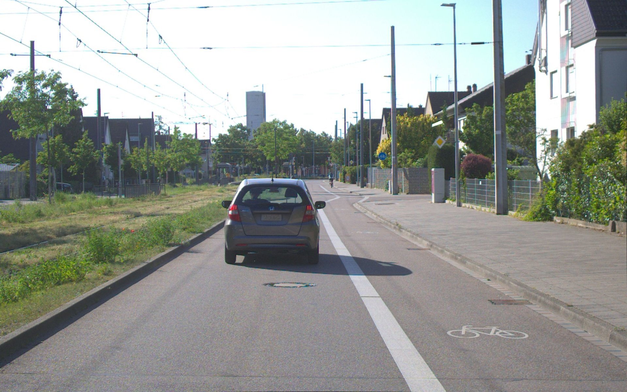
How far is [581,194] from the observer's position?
30.2m

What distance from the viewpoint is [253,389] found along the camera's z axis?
8.08m

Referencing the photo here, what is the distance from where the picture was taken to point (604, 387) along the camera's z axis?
27.7 ft

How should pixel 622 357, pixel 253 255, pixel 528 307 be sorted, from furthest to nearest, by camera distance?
pixel 253 255 > pixel 528 307 > pixel 622 357

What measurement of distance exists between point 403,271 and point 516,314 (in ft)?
19.3

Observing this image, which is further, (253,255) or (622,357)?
(253,255)

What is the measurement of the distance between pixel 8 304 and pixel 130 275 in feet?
12.2

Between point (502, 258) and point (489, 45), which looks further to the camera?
point (489, 45)

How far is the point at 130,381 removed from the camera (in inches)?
326

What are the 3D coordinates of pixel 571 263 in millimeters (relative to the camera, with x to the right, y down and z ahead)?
(4242, 1154, 18229)

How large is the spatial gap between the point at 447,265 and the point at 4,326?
11.1 meters

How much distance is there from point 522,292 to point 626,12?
3419 centimetres

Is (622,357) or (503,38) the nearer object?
(622,357)

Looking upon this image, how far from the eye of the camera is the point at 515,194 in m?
38.3

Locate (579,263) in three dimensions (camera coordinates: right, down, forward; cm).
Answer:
(435, 115, 1815)

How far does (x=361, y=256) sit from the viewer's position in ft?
73.5

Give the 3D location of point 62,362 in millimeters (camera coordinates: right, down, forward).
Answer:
(-2026, 1376, 9112)

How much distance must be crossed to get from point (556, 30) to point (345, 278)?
133 feet

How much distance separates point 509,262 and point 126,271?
6.61 m

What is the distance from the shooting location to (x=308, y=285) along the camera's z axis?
1592cm

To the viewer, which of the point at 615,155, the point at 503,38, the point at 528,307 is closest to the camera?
the point at 528,307

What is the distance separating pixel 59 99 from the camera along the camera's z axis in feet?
159

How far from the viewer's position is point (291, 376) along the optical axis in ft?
28.3
